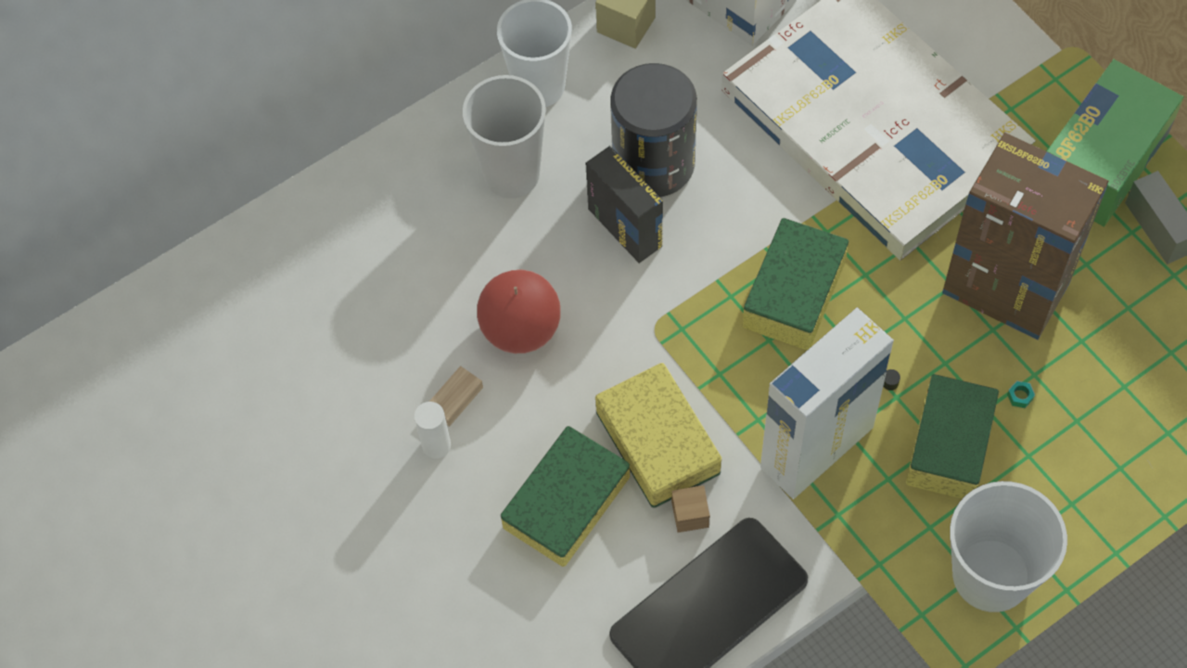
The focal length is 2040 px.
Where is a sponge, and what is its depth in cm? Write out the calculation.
Location: (795, 283)
Edges: (772, 338), (816, 229)
Size in the image = sqrt((816 - 772)^2 + (338 - 229)^2) = 118 px
True size ≈ 10.2 cm
Depth = focal length * true size / size in the image = 2040 * 10.2 / 118 = 176.3 cm
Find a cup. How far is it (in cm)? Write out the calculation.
Location: (504, 122)
Edges: (504, 75), (504, 197)
Size in the image = 197 - 75 = 122 px
True size ≈ 11.2 cm
Depth = focal length * true size / size in the image = 2040 * 11.2 / 122 = 187.3 cm
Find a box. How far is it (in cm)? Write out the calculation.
Location: (1117, 131)
Edges: (1074, 113), (1146, 164)
Size in the image = sqrt((1146 - 1074)^2 + (164 - 113)^2) = 88 px
True size ≈ 7.5 cm
Depth = focal length * true size / size in the image = 2040 * 7.5 / 88 = 173.9 cm
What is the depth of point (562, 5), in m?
2.04
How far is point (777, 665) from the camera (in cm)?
254.7
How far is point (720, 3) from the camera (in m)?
1.87
